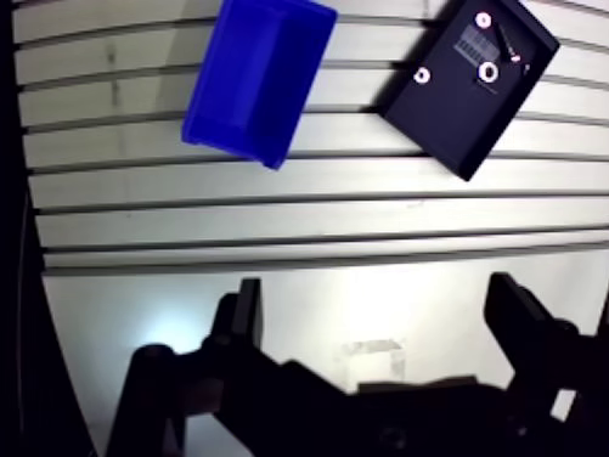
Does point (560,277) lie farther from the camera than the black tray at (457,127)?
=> yes
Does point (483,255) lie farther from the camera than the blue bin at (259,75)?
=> yes
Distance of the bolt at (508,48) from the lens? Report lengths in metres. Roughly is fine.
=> 0.47
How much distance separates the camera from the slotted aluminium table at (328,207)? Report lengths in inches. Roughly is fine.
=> 21
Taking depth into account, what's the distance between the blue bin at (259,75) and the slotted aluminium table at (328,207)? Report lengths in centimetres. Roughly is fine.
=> 17
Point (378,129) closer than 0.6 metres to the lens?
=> yes
